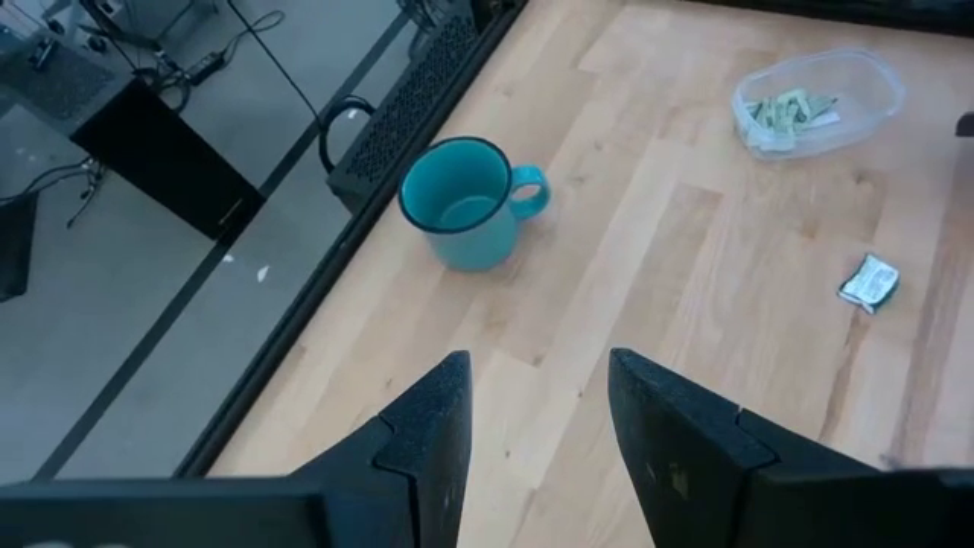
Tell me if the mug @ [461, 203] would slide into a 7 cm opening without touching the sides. No.
